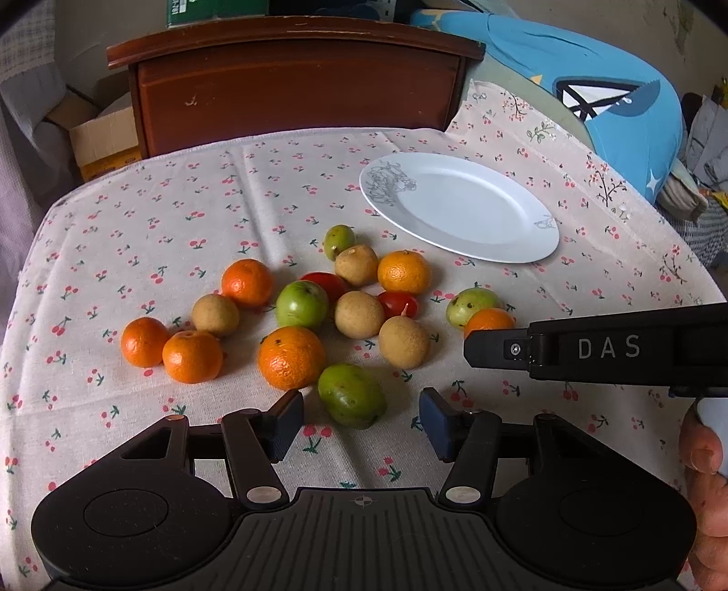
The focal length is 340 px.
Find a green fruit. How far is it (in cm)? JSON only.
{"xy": [351, 394], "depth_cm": 14.9}
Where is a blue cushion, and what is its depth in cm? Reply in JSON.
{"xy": [591, 95], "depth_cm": 25.3}
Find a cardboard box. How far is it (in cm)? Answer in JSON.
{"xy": [103, 136], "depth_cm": 34.6}
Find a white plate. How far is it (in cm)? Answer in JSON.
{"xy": [460, 204], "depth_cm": 31.5}
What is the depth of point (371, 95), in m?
0.39
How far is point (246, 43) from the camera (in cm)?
27.2
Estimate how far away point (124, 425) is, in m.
0.14
